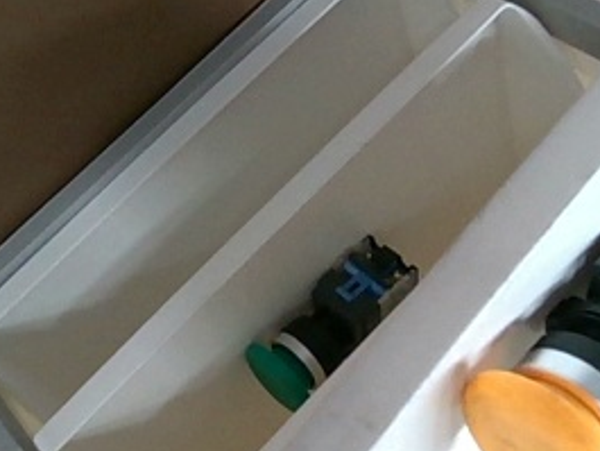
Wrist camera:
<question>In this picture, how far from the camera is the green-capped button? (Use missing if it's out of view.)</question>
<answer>~0.372 m.</answer>
